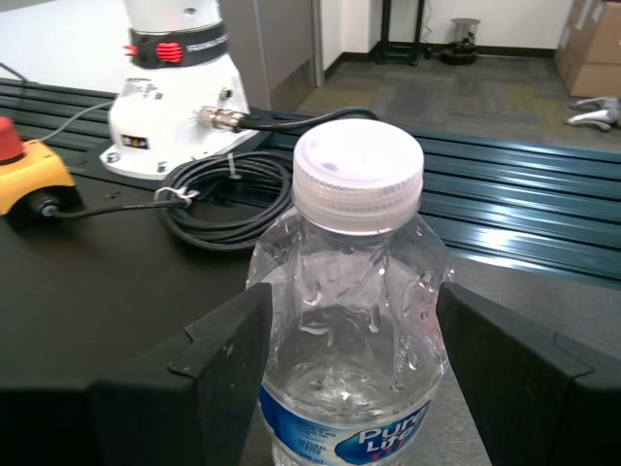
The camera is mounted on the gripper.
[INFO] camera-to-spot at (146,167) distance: 45 centimeters
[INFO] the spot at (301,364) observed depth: 12 centimeters
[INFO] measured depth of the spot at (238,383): 7 centimeters
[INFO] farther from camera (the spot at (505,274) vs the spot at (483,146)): The spot at (483,146)
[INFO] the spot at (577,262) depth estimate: 33 centimeters
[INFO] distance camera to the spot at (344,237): 11 centimeters
